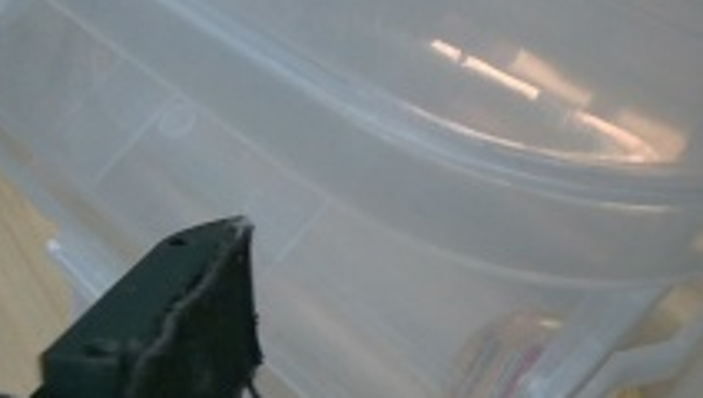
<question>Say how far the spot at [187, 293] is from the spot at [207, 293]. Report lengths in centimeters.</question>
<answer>0.2 centimeters</answer>
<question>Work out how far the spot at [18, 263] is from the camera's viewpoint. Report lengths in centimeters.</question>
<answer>38.6 centimeters</answer>
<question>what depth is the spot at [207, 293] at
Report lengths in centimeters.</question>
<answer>8.5 centimeters</answer>
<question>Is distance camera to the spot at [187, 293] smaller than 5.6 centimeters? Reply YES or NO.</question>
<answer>NO</answer>
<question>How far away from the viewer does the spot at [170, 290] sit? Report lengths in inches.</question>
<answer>3.3 inches</answer>
